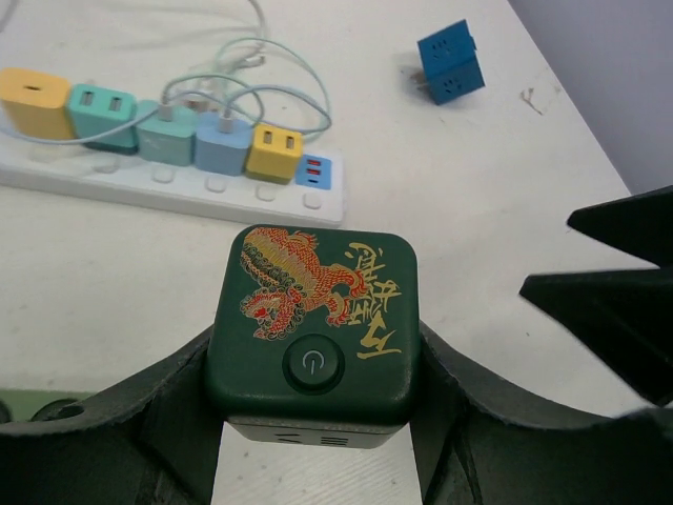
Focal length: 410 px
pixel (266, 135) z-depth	32.7 centimetres.
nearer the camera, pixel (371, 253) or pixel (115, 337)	Pixel (371, 253).
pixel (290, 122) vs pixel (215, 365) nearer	Pixel (215, 365).
